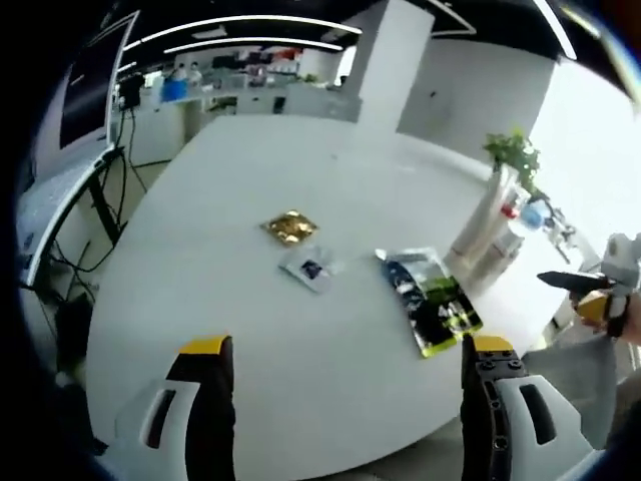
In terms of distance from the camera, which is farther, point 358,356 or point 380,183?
point 380,183

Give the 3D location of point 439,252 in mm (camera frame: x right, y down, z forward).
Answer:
(168, 9, 333)

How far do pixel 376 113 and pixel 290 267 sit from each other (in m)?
2.826

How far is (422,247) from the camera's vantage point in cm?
33.2

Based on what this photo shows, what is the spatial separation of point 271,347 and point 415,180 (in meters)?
0.537

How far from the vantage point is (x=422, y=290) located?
258 mm

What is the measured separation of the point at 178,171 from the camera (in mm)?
349

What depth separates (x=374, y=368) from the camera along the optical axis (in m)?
0.179

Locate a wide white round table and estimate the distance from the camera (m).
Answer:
(300, 200), 0.350 m

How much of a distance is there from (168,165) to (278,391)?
1.745 ft

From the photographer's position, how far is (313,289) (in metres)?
0.233

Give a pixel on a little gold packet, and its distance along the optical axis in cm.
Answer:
(289, 227), 29.5 cm

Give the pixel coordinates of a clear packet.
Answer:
[308, 268]

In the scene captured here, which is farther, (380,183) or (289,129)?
(289,129)

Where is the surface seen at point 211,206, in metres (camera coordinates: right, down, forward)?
(-0.206, -0.064, 0.293)

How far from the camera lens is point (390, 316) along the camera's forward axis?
0.226 metres

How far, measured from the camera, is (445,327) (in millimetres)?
223

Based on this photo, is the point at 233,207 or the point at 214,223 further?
the point at 233,207

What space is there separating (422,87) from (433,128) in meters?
0.702

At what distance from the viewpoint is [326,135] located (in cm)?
68.3
